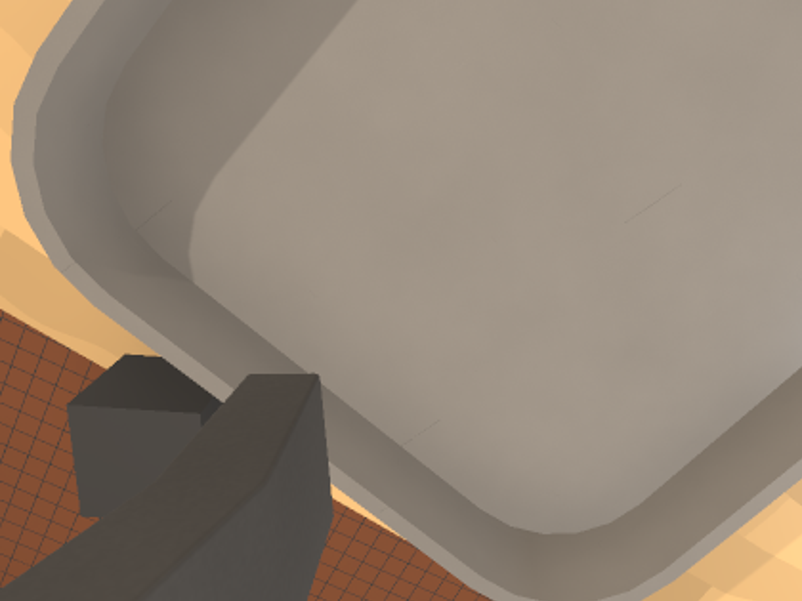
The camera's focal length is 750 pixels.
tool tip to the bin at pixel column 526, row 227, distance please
0.217 m
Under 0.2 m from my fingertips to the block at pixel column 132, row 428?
nope
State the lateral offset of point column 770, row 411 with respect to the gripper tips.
0.114 m right
